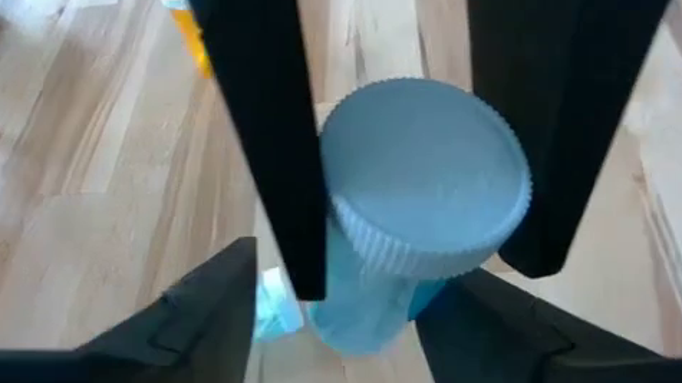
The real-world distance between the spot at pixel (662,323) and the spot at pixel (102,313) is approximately 9.3 inches.
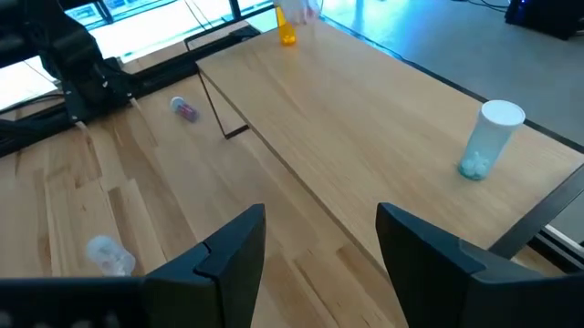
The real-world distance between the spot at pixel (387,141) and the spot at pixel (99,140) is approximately 20.9 inches.
